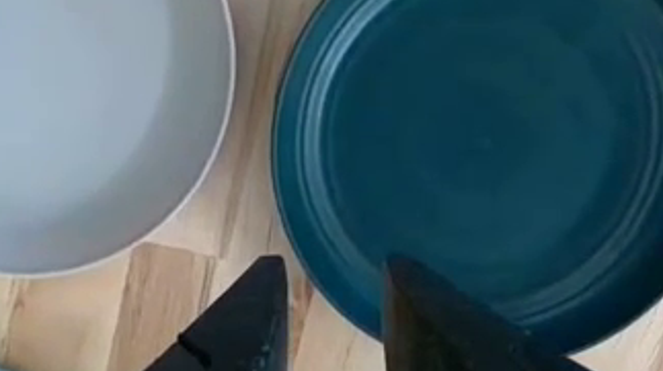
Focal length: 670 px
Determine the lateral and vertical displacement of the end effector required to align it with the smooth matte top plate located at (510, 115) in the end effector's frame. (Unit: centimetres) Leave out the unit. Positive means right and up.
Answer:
[+9.5, -2.7]
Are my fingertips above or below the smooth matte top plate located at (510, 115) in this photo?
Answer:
below
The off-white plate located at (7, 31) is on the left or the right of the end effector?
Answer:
left
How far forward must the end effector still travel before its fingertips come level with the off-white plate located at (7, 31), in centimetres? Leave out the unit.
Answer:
19.8
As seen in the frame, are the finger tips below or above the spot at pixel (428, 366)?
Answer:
above
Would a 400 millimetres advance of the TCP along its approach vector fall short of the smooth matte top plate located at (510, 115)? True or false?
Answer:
false
